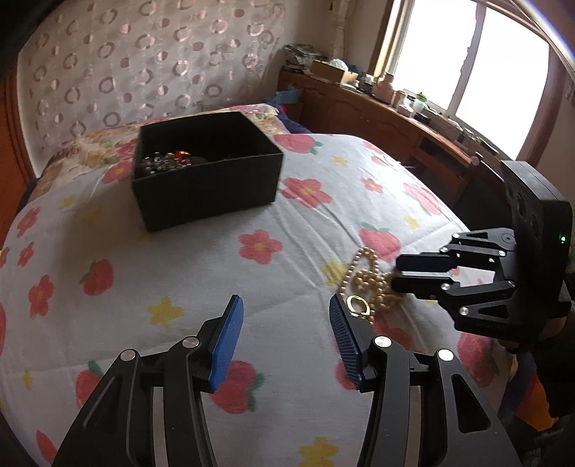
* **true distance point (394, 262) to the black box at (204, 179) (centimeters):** 19
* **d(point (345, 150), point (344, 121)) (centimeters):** 132
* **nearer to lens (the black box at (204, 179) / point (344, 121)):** black box at (204, 179)
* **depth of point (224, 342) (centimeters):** 8
